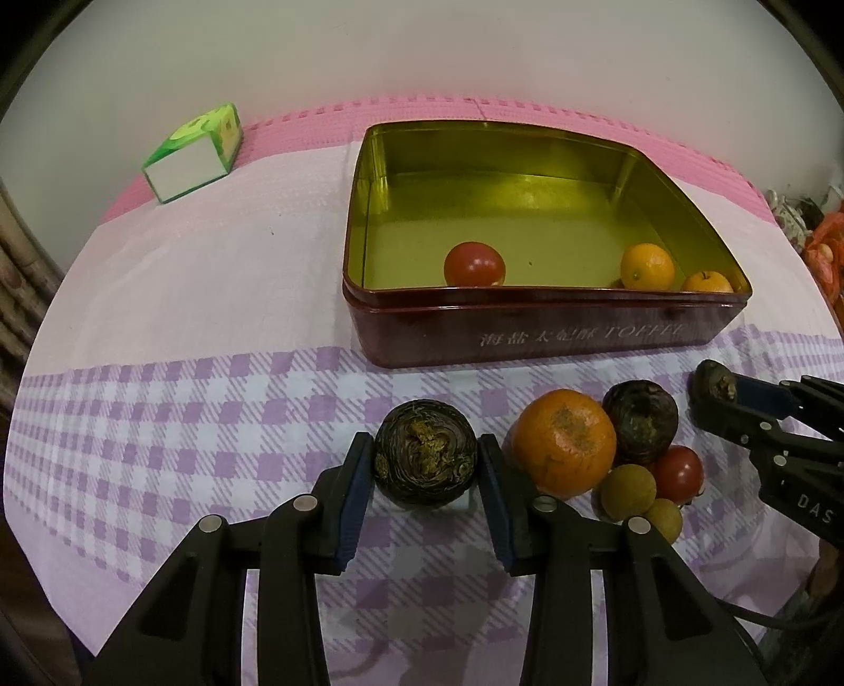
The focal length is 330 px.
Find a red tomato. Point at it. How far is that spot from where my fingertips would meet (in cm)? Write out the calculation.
Where the fingertips would meet: pixel (422, 440), depth ≈ 13.1 cm
Red tomato: pixel (473, 263), depth ≈ 14.8 cm
Ahead = object depth − fingertip depth = 14.8 − 13.1 = 1.7 cm
Right of the fingertips ≈ 2.4 cm
Down from the fingertips ≈ -7.8 cm
Distance = √(ahead² + right² + down²) = √(1.7² + 2.4² + (-7.8)²) = 8.3 cm
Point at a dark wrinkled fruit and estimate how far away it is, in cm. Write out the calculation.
Pixel: (426, 451)
Edge pixels: (375, 452), (475, 454)
Apparent size = √((475 − 375)² + (454 − 452)²) = 100 px
Real size ≈ 3.4 cm
Depth = focal length × real size ÷ apparent size = 330 × 3.4 ÷ 100 = 11.2 cm
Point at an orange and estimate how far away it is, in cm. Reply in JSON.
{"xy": [564, 437], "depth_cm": 10.2}
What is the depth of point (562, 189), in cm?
23.0
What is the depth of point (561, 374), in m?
0.15
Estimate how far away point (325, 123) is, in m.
0.32
